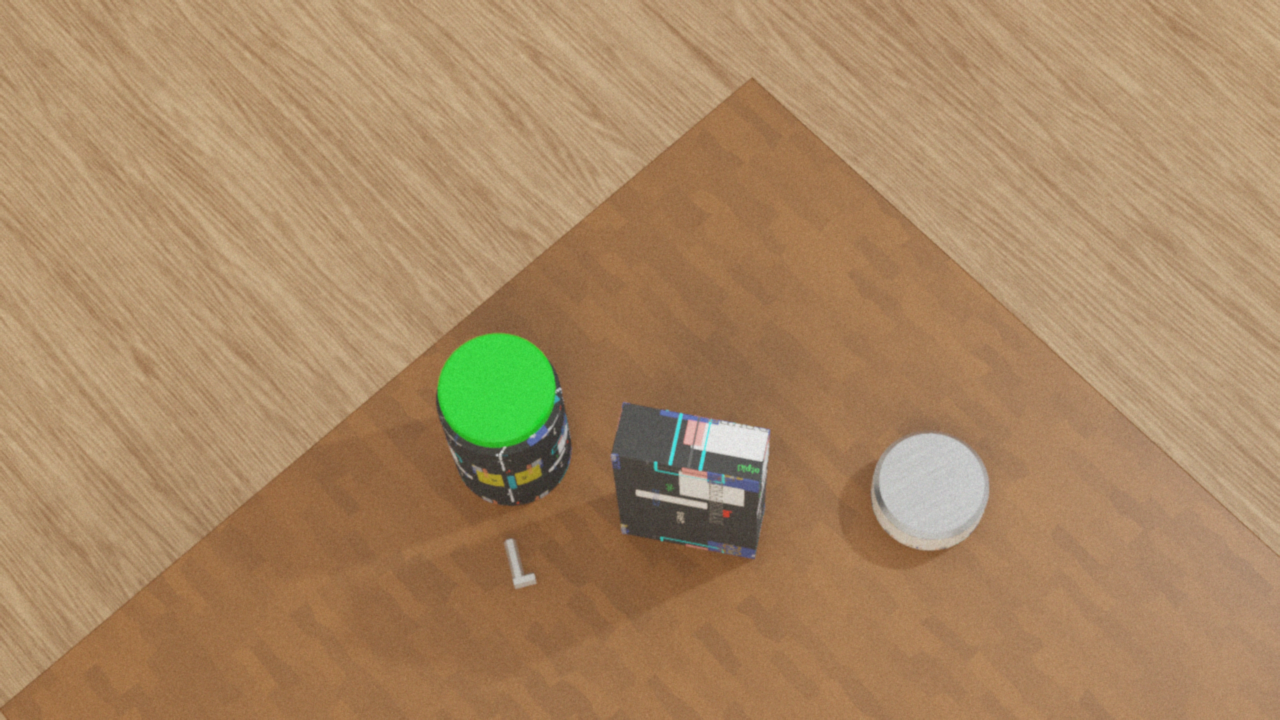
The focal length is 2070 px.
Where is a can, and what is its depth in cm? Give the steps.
Pixel: (929, 490)
Edges: (915, 548), (944, 433)
Size in pixels = √((944 − 915)² + (548 − 433)²) = 119 px
Real size ≈ 8.9 cm
Depth = focal length × real size / size in pixels = 2070 × 8.9 / 119 = 154.8 cm
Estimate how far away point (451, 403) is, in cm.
144.8
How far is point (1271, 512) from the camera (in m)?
2.422
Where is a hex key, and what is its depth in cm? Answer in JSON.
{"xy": [517, 566], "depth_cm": 153.8}
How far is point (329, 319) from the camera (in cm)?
255.7
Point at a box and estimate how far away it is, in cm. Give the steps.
Pixel: (690, 479)
Edges: (612, 466), (765, 494)
Size in pixels = √((765 − 612)² + (494 − 466)²) = 156 px
Real size ≈ 10.5 cm
Depth = focal length × real size / size in pixels = 2070 × 10.5 / 156 = 139.3 cm
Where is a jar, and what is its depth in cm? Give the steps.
Pixel: (504, 419)
Edges: (445, 434), (563, 404)
Size in pixels = √((563 − 445)² + (434 − 404)²) = 122 px
Real size ≈ 8.6 cm
Depth = focal length × real size / size in pixels = 2070 × 8.6 / 122 = 145.9 cm
